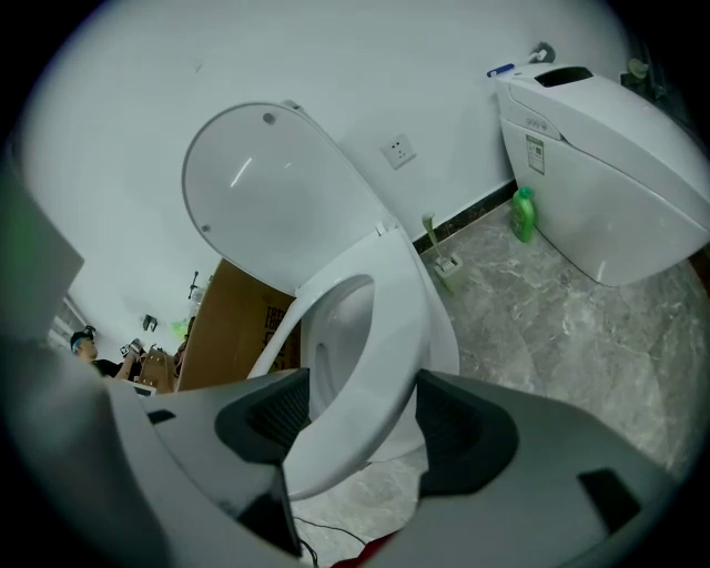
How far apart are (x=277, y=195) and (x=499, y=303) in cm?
69.6

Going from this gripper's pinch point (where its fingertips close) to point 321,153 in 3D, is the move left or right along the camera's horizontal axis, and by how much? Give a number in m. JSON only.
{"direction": "left", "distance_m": 0.052}

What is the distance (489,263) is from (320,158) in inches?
25.73

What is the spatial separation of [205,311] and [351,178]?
0.456 metres

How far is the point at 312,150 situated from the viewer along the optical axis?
22.3cm

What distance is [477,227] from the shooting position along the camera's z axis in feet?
2.043

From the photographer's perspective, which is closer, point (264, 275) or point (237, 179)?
point (237, 179)

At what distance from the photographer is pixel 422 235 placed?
685 mm

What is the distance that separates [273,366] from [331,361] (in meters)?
0.171

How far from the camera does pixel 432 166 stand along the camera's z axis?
0.464 meters

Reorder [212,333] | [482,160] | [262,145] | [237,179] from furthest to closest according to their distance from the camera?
[482,160]
[212,333]
[237,179]
[262,145]

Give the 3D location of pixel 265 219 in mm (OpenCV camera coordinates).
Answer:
(-186, -138, 301)

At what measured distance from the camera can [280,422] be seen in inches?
2.42

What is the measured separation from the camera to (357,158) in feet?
1.402

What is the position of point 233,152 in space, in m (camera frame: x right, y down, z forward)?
(-0.211, -0.230, 0.201)

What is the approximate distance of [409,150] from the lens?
419mm

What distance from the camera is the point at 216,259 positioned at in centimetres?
60.4

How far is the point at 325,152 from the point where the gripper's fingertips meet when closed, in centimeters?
30.2

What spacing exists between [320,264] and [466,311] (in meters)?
0.518

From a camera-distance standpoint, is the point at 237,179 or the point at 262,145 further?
the point at 237,179

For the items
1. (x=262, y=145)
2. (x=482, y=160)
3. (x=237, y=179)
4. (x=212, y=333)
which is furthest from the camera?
(x=482, y=160)

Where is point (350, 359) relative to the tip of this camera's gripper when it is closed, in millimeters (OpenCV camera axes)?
(-14, 147, 331)

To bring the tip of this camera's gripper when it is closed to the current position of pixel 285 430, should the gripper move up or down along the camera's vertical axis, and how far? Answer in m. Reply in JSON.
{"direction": "down", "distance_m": 0.019}

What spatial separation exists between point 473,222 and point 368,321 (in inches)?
25.46

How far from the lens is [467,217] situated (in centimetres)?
62.9

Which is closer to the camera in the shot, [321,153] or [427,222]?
[321,153]

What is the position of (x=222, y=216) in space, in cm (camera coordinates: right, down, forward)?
(-28.3, -14.7, 28.0)
